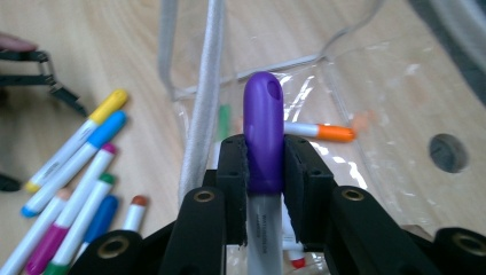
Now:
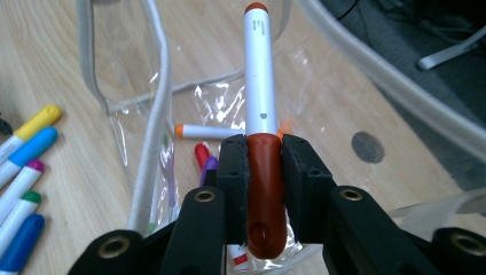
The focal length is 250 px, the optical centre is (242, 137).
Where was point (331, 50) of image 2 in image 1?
[416, 36]
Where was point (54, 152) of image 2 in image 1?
[124, 136]
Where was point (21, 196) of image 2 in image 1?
[98, 177]
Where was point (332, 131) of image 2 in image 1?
[408, 132]
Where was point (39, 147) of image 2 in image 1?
[111, 130]
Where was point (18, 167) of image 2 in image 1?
[95, 149]
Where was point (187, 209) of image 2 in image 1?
on the gripper
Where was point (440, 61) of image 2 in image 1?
out of view
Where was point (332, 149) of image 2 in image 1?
[406, 153]
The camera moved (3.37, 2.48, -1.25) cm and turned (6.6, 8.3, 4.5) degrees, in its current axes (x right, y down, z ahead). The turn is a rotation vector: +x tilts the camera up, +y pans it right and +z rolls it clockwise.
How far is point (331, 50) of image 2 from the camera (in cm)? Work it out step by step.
In image 1: (416, 36)
Lens distortion: small
With the camera's turn undone = (416, 36) rotated by (-6.6, -8.3, -4.5) degrees = (355, 64)
Shift in x = 355 - 331 = 24 px
Pixels from centre = 355 - 242 = 113 px
Depth = (focal length * move right - pixels from centre * move ahead) / shift = (250 * 3.37 - 113 * (-1.25)) / 24 = (842.5 - (-141.25)) / 24 = 983.75 / 24 = 41.0 cm
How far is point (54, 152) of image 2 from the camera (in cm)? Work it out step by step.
In image 1: (124, 136)
Lens distortion: small
With the camera's turn undone = (124, 136) rotated by (-6.6, -8.3, -4.5) degrees = (76, 178)
Shift in y = 178 - 152 = 26 px
Pixels from centre = 178 - 137 = 41 px
Depth = (focal length * move down - pixels from centre * move ahead) / shift = (250 * 2.48 - 41 * (-1.25)) / 26 = (620 - (-51.25)) / 26 = 671.25 / 26 = 25.8 cm
